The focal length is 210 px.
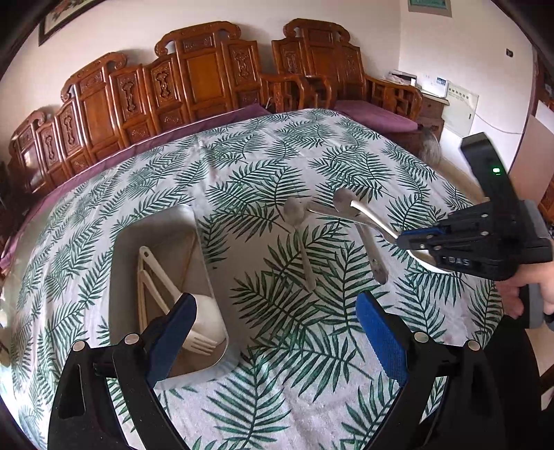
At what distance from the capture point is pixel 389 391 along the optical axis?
0.474 feet

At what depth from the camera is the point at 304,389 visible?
0.16 metres

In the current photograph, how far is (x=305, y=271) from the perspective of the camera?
247 millimetres

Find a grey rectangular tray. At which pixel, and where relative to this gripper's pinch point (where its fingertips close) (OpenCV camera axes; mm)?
(152, 242), offset (-180, -24, 143)

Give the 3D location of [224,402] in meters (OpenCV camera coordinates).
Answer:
(-0.049, 0.157, 0.151)

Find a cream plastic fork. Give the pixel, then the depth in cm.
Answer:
(197,344), 17.8 cm

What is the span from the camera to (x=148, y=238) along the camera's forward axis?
265 mm

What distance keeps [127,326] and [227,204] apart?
0.24 meters

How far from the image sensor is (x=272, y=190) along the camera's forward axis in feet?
1.17

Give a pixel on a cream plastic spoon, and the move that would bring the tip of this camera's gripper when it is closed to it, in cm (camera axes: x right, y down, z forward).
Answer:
[204,312], offset (-7.1, 4.1, 6.3)

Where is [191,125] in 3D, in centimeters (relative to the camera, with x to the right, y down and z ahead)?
(-46.8, -60.9, 99.4)

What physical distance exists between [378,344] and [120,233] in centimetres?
30.4

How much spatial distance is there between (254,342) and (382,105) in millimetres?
1583

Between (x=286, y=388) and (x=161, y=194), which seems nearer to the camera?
(x=286, y=388)

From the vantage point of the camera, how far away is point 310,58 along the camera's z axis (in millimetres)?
1040

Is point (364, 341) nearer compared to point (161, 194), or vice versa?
point (364, 341)

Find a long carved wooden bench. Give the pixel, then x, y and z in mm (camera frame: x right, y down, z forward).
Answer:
(194,83), at (-478, -884, 938)

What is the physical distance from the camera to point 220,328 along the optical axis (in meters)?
0.19

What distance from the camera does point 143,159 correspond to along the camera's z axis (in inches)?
20.17

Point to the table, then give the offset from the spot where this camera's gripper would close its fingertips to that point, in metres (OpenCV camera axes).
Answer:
(242, 163), offset (-0.071, -0.187, 0.295)

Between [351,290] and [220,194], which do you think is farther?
[220,194]

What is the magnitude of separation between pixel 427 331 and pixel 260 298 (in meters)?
0.20
